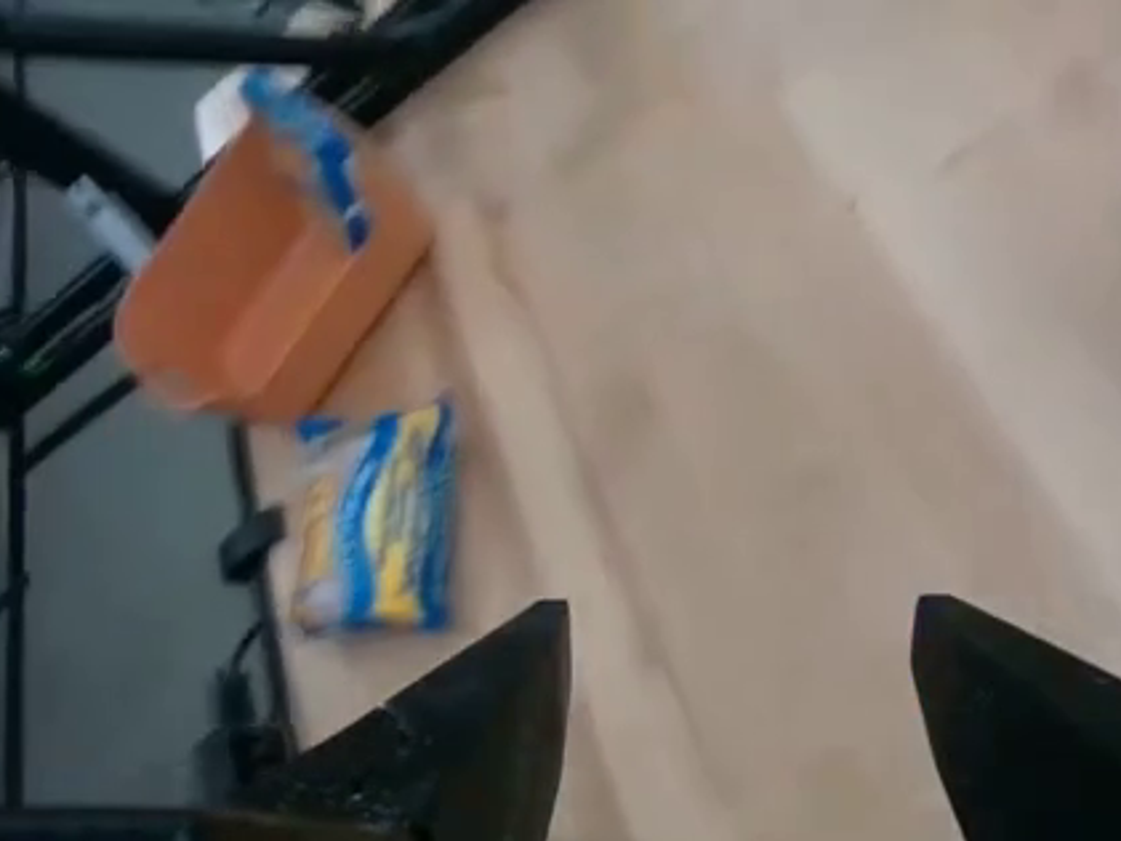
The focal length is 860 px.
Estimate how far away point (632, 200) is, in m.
0.506
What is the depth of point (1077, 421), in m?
0.363
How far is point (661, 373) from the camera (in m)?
0.463
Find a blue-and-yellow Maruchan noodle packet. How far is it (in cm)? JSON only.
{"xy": [376, 509], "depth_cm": 48.8}
